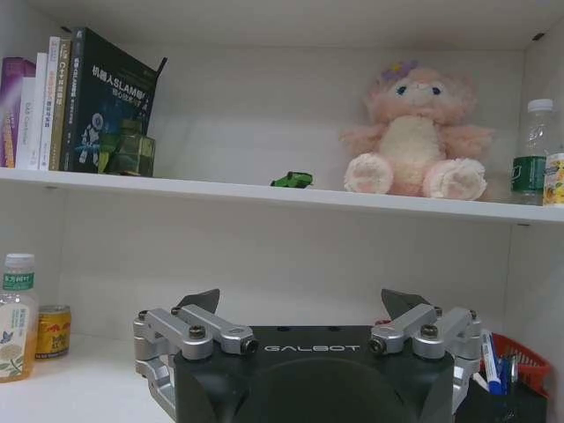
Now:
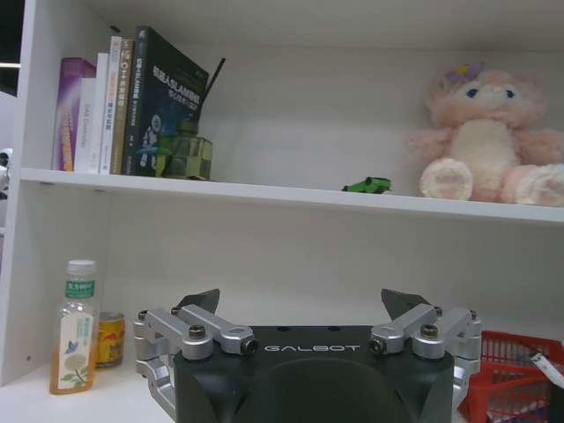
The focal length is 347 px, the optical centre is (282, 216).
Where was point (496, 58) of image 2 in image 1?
[434, 57]
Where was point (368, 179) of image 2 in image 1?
[289, 173]
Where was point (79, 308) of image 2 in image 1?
[16, 300]
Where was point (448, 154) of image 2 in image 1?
[376, 150]
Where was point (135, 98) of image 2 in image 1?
[72, 96]
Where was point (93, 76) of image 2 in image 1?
[33, 75]
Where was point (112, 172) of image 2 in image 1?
[51, 168]
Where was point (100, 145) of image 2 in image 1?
[39, 142]
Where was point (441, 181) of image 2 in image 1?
[358, 175]
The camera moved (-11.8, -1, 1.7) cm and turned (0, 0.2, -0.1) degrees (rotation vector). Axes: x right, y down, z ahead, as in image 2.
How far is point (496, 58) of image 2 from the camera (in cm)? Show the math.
Match in image 1: (434, 57)
Lens distortion: small
With the camera's turn undone = (434, 57) rotated by (0, -0.2, 0.1) degrees = (433, 58)
Shift in x = 433 - 496 = -63 px
Pixels from centre = 433 - 282 = 151 px
Depth = (focal length * move right - pixels from centre * move ahead) / shift = (347 * (-11.8) - 151 * 1.7) / (-63) = (-4094.6 - 256.7) / (-63) = -4351.3 / (-63) = 69.1 cm
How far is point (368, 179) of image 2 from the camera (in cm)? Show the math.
Match in image 1: (289, 173)
Lens distortion: small
With the camera's turn undone = (289, 173) rotated by (0, -0.2, 0.1) degrees = (288, 173)
Shift in x = 288 - 368 = -80 px
Pixels from centre = 288 - 282 = 6 px
Depth = (focal length * move right - pixels from centre * move ahead) / shift = (347 * (-11.8) - 6 * 1.7) / (-80) = (-4094.6 - 10.2) / (-80) = -4104.8 / (-80) = 51.3 cm
